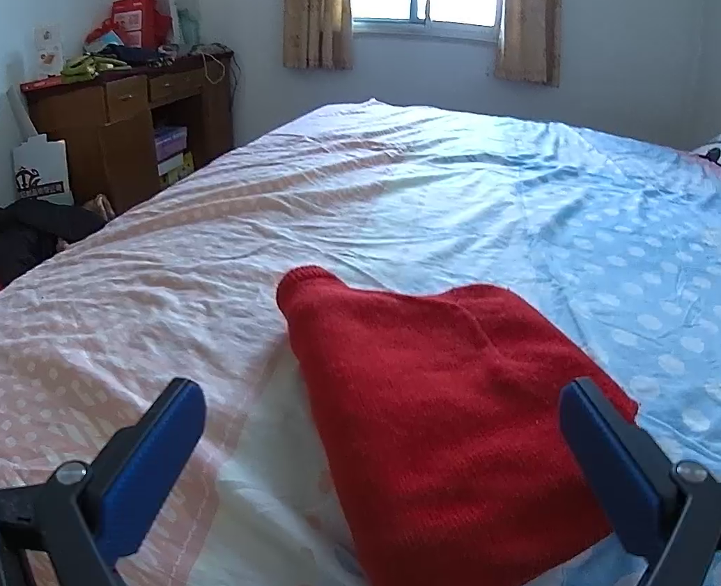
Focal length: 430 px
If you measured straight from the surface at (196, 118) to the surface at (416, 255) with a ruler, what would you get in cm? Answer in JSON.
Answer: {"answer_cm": 198.5}
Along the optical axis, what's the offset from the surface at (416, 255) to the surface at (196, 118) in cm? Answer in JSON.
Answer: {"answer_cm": 151.9}
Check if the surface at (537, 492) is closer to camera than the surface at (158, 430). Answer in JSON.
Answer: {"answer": false}
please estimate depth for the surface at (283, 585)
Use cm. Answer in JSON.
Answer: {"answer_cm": 17.8}
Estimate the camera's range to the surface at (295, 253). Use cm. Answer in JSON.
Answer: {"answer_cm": 46.4}
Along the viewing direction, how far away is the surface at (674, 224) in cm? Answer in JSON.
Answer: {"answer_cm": 58.1}
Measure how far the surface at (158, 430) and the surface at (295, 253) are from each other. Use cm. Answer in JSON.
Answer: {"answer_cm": 38.9}
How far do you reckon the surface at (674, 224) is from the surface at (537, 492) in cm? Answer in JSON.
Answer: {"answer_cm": 64.0}
